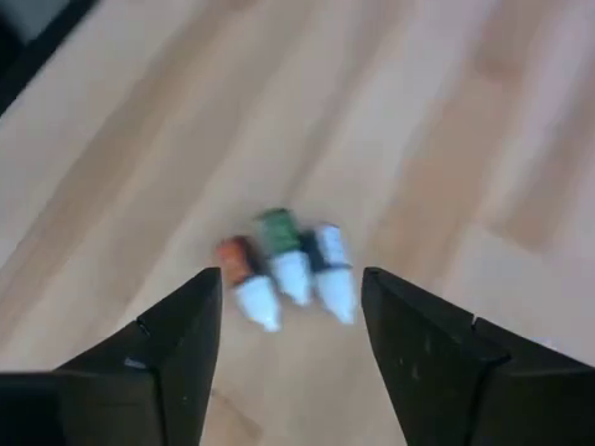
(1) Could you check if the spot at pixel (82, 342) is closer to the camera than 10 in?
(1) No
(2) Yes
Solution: 2
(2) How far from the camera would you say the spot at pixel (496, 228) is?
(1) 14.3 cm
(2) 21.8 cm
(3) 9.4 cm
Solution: 2
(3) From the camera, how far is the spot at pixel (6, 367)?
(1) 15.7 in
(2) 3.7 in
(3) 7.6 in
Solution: 3
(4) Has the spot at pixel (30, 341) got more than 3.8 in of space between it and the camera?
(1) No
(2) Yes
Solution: 2
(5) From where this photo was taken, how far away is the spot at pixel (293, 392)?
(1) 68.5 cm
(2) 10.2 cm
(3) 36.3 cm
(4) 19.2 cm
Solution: 4
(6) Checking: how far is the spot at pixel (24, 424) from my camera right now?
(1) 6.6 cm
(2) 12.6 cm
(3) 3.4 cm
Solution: 3
